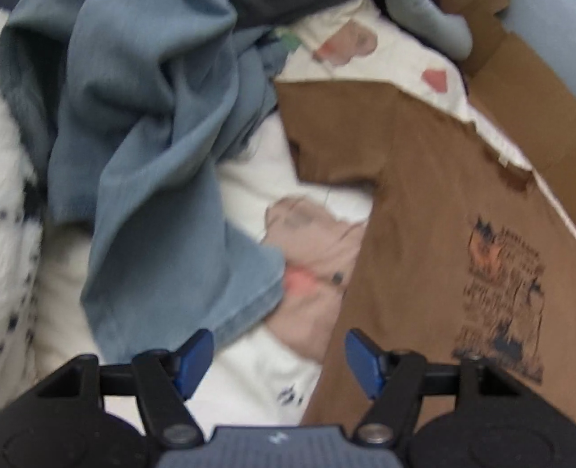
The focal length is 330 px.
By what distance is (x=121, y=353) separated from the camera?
229 millimetres

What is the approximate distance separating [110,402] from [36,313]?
97 mm

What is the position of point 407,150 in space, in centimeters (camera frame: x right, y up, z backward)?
(16.2, 11.4, -42.2)

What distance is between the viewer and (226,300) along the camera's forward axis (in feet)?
0.86

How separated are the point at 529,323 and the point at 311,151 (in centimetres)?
39.7

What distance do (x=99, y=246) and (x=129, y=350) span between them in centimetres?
9.0

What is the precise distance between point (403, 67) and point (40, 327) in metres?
0.60

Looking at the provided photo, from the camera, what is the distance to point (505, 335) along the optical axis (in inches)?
14.03

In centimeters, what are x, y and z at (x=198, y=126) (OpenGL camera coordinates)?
(-7.0, 8.6, -24.9)

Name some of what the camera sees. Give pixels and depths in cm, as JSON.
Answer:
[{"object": "cream bedsheet", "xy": [282, 175], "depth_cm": 35.9}, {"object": "brown T-shirt", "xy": [438, 220], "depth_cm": 39.1}, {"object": "crumpled blue-grey garment", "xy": [147, 144], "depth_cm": 24.6}]

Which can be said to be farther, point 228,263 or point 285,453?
point 228,263

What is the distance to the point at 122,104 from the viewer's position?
0.23m

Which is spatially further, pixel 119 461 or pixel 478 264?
pixel 478 264

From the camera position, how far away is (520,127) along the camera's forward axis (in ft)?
2.00

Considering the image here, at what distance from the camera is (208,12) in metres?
0.27

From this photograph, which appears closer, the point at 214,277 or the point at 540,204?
the point at 214,277

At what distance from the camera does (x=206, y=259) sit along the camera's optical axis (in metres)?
0.26

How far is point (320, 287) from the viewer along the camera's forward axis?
12.26 inches
